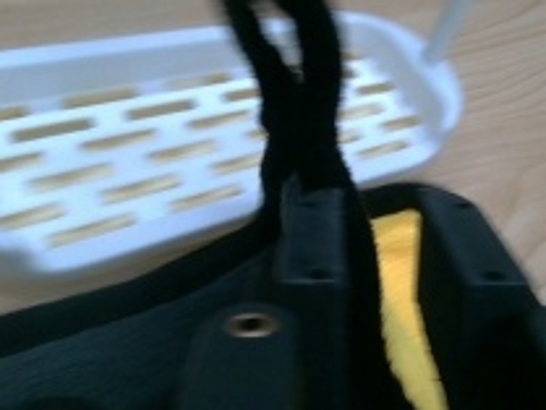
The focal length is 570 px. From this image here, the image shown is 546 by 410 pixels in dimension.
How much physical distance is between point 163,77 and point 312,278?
12.9 centimetres

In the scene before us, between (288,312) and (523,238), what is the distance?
15.0 centimetres

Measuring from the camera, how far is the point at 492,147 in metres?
0.220

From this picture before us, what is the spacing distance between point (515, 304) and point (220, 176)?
112 mm

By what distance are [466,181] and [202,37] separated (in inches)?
4.20

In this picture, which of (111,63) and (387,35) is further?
(387,35)

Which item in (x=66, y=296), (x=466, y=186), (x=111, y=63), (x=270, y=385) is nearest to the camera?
(x=270, y=385)

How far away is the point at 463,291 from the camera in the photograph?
0.233 feet

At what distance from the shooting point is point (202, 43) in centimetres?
18.6

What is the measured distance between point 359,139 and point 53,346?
11.2cm

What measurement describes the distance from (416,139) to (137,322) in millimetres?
109

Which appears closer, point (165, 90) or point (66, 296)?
point (66, 296)

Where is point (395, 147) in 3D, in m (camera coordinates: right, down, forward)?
(0.042, -0.019, 0.189)

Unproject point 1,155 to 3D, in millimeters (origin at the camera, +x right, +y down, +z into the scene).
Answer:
(-72, -13, 158)

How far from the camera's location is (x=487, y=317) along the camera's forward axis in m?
0.070

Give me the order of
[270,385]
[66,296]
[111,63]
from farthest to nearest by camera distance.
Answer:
[111,63]
[66,296]
[270,385]

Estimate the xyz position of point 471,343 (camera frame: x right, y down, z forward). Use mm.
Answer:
(25, 18, 71)

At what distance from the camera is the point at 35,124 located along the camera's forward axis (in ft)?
0.547

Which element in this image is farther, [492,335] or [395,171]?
[395,171]

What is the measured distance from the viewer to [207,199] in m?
0.164

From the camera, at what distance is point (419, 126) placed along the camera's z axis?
0.641 feet

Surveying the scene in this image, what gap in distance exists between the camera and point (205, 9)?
0.770ft

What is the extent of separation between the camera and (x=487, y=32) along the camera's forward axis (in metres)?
0.269
